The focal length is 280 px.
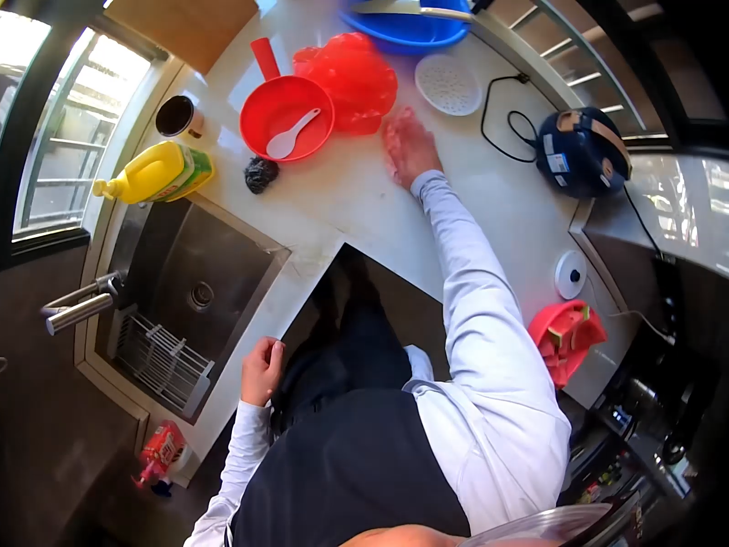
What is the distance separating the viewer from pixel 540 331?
61.5cm

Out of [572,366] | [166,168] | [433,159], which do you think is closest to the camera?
[166,168]

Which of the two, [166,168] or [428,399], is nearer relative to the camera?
[428,399]

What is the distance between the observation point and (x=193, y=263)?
79.7 centimetres

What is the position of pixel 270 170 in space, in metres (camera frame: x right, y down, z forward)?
(-0.178, -0.202, 0.494)

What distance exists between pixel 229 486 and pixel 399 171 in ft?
2.29

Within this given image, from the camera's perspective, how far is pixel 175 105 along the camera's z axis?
417mm

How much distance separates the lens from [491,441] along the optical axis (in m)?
0.20

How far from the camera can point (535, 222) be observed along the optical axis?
646 millimetres

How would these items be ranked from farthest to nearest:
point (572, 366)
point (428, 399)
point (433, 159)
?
1. point (572, 366)
2. point (433, 159)
3. point (428, 399)

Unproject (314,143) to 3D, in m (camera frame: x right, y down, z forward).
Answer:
(-0.099, -0.280, 0.548)

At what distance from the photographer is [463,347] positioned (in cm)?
33.4

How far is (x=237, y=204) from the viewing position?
0.57 m

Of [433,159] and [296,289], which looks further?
[296,289]

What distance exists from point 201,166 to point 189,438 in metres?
0.88

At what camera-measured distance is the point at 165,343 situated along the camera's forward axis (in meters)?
0.65

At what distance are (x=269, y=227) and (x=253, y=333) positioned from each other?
0.827 feet

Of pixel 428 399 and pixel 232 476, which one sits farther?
pixel 232 476

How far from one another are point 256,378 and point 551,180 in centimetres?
82.3

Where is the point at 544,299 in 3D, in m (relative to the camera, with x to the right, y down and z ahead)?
(0.532, 0.071, 0.699)

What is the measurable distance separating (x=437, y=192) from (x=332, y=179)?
0.23m

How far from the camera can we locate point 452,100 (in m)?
0.56

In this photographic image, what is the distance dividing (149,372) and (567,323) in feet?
4.13
